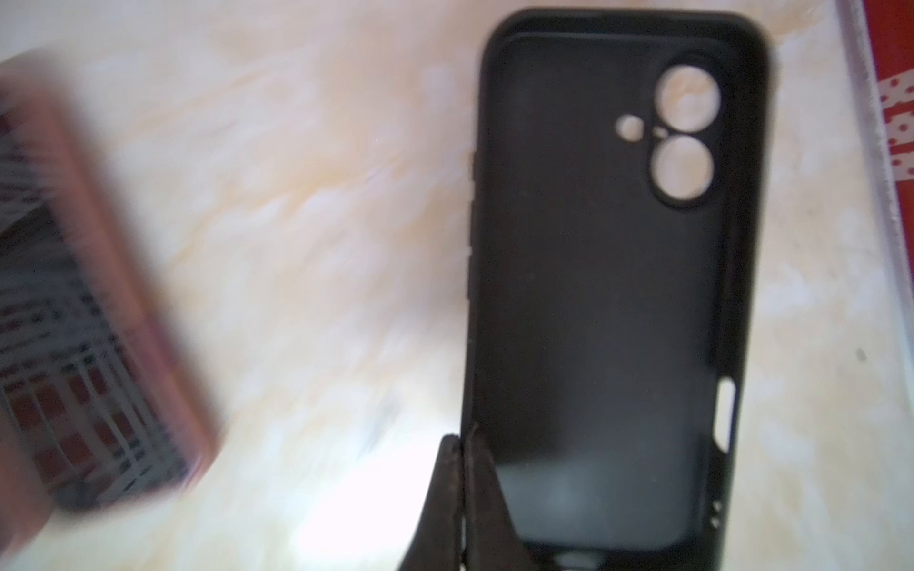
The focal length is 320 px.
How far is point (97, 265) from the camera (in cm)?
11.4
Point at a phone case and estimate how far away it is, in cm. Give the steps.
Pixel: (610, 294)
Endpoints: (469, 278), (750, 298)
Size in the image = √((750 - 469)² + (298 - 278)²) = 282 px
Real size ≈ 10.3 cm
Distance = focal length × real size / size in the image = 320 × 10.3 / 282 = 11.7 cm
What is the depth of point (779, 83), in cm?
11.0
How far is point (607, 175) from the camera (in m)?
0.114
